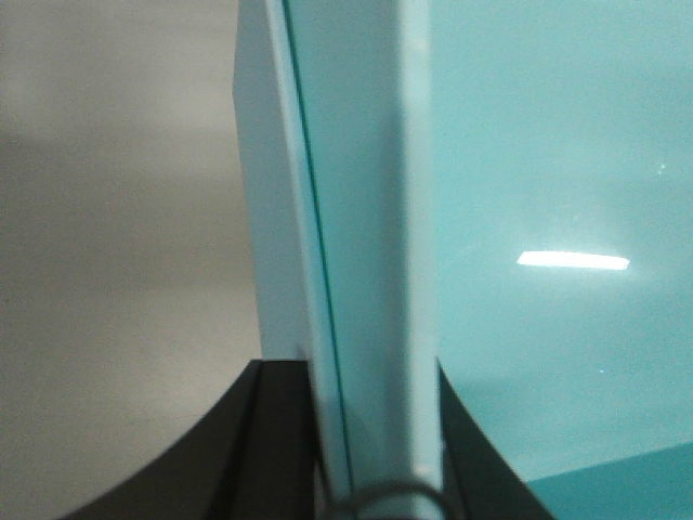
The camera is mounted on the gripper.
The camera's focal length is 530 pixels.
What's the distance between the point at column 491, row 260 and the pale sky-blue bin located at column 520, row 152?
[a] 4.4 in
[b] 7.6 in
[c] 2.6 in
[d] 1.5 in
[d]
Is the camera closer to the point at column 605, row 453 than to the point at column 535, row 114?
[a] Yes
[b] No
[b]
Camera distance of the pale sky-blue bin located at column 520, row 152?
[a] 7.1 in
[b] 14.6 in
[a]
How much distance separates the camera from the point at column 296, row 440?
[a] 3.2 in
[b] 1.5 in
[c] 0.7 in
[a]
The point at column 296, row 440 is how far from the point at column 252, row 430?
0.3 in
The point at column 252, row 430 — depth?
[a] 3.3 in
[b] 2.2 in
[a]
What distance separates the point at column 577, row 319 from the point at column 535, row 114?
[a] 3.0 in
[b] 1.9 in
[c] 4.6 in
[a]
